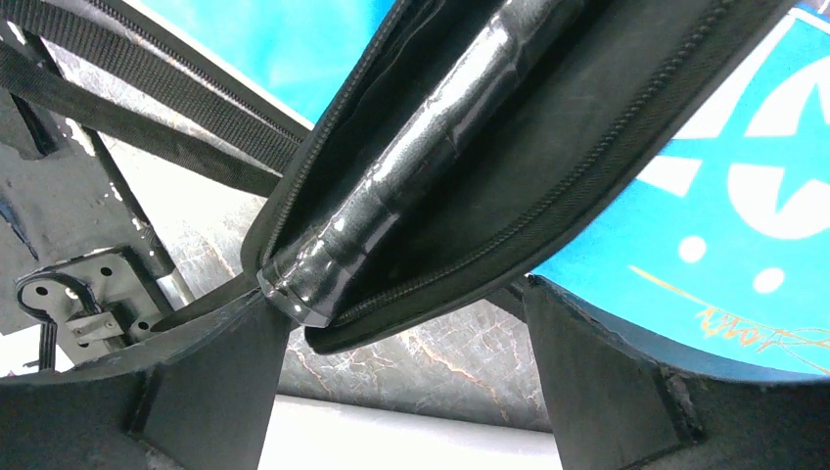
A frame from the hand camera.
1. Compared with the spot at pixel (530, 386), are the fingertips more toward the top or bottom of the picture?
top
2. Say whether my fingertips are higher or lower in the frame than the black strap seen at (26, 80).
lower
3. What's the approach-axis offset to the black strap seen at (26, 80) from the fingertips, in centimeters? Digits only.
10.5
